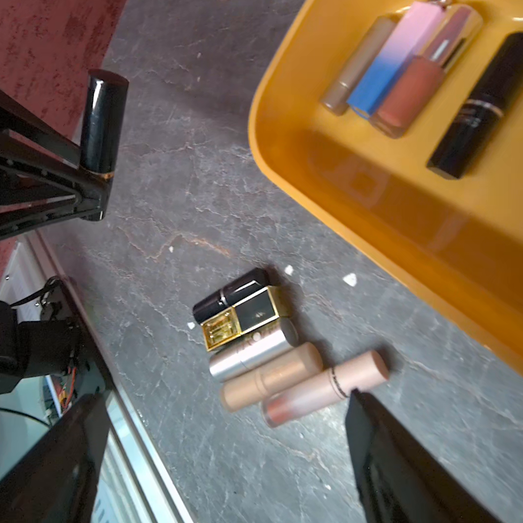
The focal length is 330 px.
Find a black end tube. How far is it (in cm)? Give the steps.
Pixel: (102, 124)
Edges: (82, 124), (121, 129)
Size in pixels = sqrt((121 - 82)^2 + (129 - 124)^2) = 39 px
Physical size: about 2.0 cm
Distance = focal length * physical size / size in pixels = 330 * 2.0 / 39 = 16.9 cm
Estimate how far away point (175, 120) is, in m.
0.394
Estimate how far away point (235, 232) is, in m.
0.307
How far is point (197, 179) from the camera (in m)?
0.352
